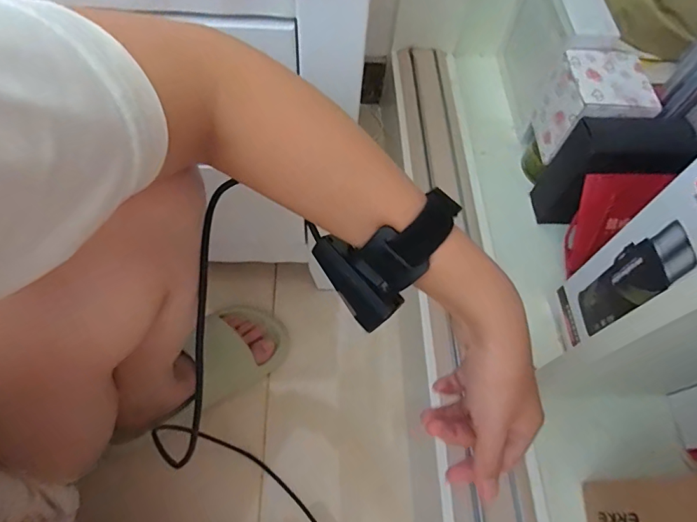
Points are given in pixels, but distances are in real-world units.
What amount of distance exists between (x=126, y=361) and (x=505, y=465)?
10.47 inches

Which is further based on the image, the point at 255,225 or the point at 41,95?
the point at 255,225

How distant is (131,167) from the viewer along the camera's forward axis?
0.18 metres

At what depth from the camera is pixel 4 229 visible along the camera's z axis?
15.5 centimetres

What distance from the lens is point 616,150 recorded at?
474mm

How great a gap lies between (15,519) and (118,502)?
0.488 ft

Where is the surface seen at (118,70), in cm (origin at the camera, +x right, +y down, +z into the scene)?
(-8.8, -7.3, 17.3)

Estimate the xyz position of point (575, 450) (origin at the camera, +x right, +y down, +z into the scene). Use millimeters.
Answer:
(235, 197, 467)

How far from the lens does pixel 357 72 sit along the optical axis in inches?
13.26

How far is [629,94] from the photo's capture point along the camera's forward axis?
495mm

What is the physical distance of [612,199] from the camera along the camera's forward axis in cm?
48.9

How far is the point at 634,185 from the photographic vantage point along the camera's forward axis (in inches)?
18.87

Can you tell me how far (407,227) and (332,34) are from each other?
0.525 feet

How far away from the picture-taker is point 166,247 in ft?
0.86

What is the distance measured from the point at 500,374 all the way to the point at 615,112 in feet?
1.24

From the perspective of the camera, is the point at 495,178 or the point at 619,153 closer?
the point at 619,153

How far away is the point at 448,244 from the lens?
0.26m

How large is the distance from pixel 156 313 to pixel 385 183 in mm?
162

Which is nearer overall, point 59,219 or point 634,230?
point 59,219

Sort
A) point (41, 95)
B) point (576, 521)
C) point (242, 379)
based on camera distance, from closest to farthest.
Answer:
point (41, 95) → point (576, 521) → point (242, 379)

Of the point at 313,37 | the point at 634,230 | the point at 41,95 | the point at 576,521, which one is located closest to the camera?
the point at 41,95

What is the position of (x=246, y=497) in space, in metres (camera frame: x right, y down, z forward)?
(-0.117, 0.272, 0.519)

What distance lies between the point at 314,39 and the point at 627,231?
1.021 feet
